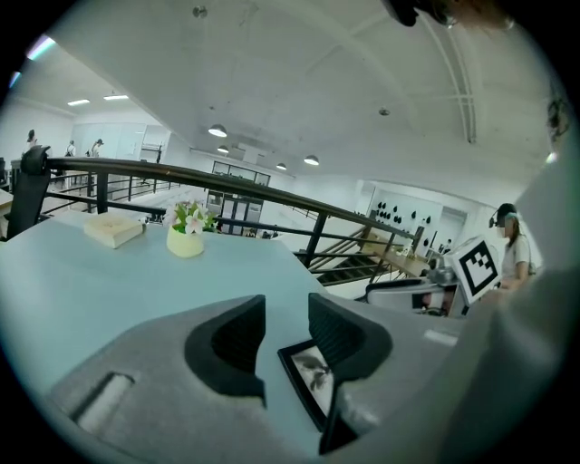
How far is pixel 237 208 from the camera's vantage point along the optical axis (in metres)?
7.501

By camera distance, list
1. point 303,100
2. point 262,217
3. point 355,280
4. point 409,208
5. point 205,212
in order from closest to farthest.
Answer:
point 205,212 < point 355,280 < point 303,100 < point 409,208 < point 262,217

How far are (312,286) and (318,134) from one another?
5.084m

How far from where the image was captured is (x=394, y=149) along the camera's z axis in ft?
9.441

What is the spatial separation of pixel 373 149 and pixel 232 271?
15.328 feet

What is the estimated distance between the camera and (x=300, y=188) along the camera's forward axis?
21.184 ft

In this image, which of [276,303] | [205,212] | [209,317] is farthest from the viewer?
[205,212]

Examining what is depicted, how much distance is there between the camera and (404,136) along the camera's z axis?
251.6 centimetres

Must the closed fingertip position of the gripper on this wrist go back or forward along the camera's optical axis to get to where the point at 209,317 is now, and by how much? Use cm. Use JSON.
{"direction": "back", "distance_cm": 4.6}

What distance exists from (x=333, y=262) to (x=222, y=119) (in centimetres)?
585.9

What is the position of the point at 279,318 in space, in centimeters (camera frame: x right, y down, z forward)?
(-2.3, 21.4, 28.4)

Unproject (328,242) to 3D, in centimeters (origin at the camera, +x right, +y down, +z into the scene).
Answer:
(101.9, 39.7, 347.2)

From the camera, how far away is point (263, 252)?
22.95 inches

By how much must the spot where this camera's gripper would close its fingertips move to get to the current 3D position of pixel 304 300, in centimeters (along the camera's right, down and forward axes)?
(3.4, 15.8, 25.5)

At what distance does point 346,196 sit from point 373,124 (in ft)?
8.430

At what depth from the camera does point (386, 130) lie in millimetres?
2777

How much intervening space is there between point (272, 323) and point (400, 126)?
448.1 centimetres

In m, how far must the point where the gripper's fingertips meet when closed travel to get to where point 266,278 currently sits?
0.338

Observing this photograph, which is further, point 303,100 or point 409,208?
point 409,208

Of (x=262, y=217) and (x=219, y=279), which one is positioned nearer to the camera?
(x=219, y=279)

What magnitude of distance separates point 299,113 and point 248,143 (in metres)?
2.886

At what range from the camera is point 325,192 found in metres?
5.439

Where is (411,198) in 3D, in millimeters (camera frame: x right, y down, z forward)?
(4657, -1113, 4115)

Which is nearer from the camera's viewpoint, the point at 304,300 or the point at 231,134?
the point at 304,300

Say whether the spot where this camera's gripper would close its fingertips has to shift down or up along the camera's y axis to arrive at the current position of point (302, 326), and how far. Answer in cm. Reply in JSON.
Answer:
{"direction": "down", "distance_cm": 17.7}

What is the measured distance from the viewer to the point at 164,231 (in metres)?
0.454

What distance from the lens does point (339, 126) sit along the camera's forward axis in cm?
338.2
